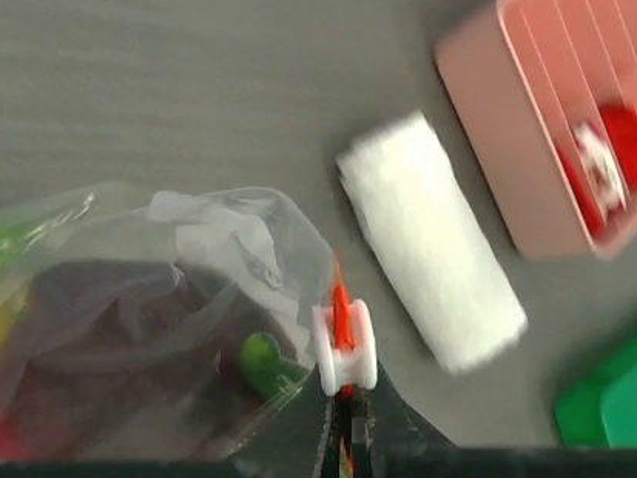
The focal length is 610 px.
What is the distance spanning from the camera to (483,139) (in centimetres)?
53.5

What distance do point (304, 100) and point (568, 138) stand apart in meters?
0.25

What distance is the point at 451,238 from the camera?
0.44 metres

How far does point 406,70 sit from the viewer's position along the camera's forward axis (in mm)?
525

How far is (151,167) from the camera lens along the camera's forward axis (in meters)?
0.38

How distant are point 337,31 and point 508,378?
0.33 m

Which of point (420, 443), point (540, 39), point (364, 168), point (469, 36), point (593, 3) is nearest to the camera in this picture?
point (420, 443)

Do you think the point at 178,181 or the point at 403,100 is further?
the point at 403,100

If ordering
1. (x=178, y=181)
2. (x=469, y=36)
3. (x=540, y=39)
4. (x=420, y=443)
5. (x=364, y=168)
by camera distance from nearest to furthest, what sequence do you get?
(x=420, y=443) < (x=178, y=181) < (x=364, y=168) < (x=469, y=36) < (x=540, y=39)

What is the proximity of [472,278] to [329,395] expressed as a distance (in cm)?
34.9

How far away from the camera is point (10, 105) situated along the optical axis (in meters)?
0.34

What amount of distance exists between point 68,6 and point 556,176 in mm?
371

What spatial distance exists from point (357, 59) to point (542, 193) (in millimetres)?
192

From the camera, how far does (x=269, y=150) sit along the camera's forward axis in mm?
431

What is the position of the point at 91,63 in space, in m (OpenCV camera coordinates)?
(-0.132, -0.102, 0.372)

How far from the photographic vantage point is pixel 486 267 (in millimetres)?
446

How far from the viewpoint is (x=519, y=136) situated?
50.3cm

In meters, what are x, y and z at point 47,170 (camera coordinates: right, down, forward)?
(-0.148, -0.037, 0.346)

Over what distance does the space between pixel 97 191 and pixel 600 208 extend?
0.44 metres

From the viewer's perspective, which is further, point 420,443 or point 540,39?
point 540,39

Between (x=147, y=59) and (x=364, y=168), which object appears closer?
(x=147, y=59)

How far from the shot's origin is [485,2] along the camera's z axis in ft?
2.00

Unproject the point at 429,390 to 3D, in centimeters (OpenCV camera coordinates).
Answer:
(8.9, 12.2, 47.3)
